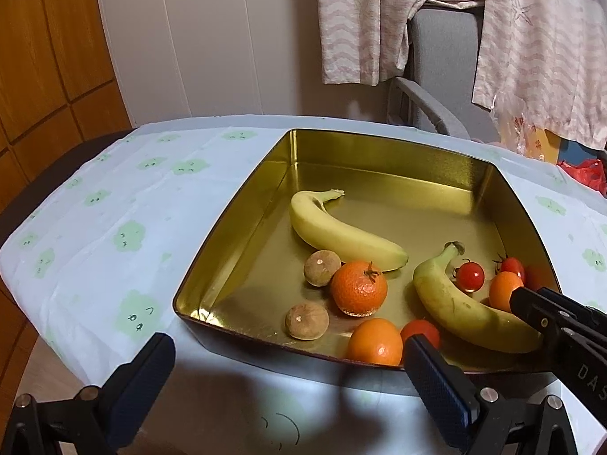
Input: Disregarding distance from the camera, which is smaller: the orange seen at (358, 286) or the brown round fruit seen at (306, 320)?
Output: The brown round fruit.
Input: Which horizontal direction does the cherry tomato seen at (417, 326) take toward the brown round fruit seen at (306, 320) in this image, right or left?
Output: Left.
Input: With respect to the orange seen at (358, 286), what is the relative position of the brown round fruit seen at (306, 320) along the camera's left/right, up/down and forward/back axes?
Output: Left: 1.4in, down: 0.8in, back: 0.1in.
